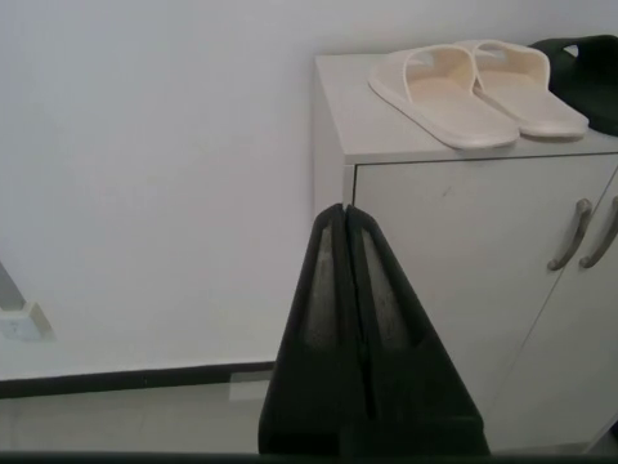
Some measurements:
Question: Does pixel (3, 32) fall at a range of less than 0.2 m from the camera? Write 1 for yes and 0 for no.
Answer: 0

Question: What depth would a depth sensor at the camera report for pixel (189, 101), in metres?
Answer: Estimated at 0.474 m.

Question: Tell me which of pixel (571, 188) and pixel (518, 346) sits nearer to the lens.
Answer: It looks like pixel (571, 188) is nearer.

